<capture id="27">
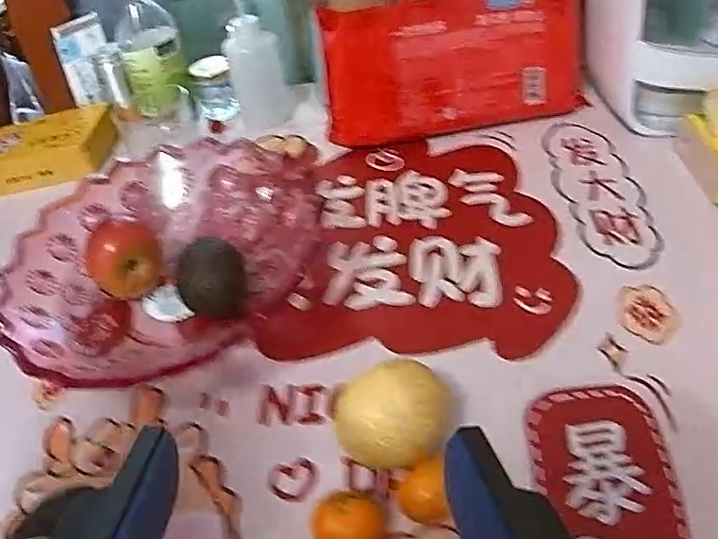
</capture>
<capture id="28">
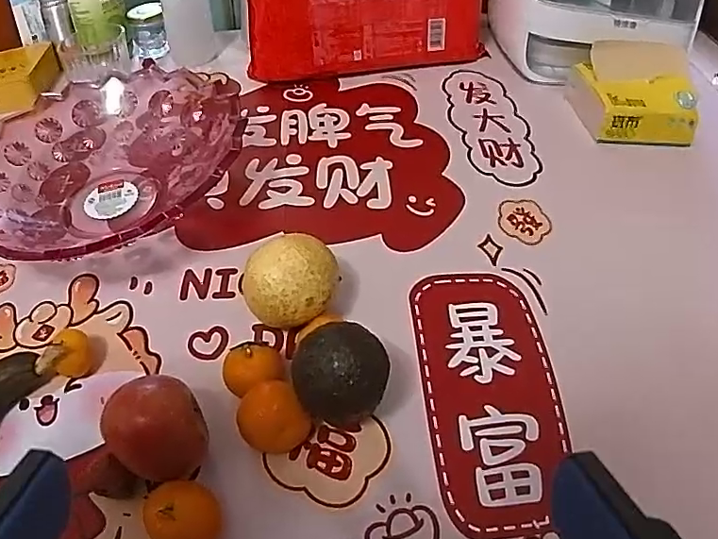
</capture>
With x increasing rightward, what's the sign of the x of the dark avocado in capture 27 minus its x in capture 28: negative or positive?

negative

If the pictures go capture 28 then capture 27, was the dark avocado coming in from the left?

no

